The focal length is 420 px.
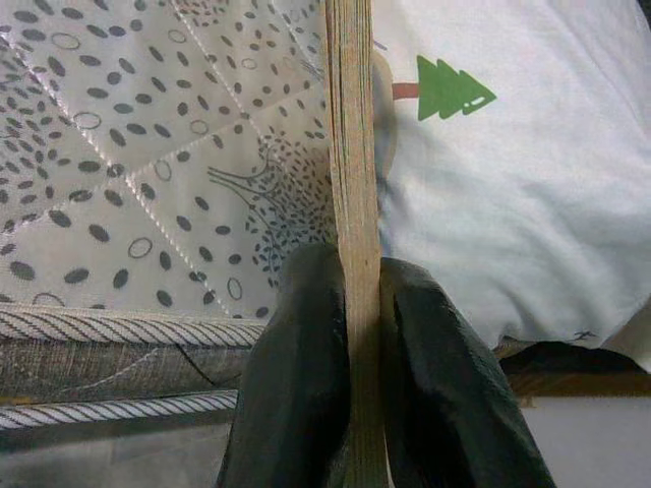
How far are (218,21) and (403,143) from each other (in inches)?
5.15

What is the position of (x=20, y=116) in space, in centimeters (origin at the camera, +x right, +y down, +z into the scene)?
(-11.7, -4.9, 15.6)

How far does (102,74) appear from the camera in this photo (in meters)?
0.182

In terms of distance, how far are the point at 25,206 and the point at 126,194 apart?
3.6 cm

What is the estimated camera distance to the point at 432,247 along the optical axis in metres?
0.233

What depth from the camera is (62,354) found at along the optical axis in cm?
14.8

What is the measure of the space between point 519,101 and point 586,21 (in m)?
0.078

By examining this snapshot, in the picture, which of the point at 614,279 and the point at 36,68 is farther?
the point at 614,279

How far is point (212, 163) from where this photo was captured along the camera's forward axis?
209 millimetres

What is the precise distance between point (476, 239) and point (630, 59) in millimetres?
157

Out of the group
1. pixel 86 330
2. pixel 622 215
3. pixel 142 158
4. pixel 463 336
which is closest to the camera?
pixel 463 336

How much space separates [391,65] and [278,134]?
8.5 centimetres

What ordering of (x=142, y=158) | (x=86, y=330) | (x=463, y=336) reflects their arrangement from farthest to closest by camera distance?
(x=142, y=158) → (x=86, y=330) → (x=463, y=336)

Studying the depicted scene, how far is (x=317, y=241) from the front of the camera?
0.246 metres

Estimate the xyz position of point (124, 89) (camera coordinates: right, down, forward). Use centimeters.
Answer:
(-9.3, -7.1, 18.7)

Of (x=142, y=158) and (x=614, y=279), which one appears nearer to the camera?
(x=142, y=158)

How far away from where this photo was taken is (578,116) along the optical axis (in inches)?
9.24

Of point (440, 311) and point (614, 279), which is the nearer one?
point (440, 311)

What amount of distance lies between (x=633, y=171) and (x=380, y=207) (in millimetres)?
144

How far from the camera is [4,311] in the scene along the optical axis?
13.7 cm

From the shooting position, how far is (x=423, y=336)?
0.064 metres

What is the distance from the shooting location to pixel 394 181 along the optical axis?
25.1 centimetres

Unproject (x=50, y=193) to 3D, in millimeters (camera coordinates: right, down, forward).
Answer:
(-106, -19, 155)
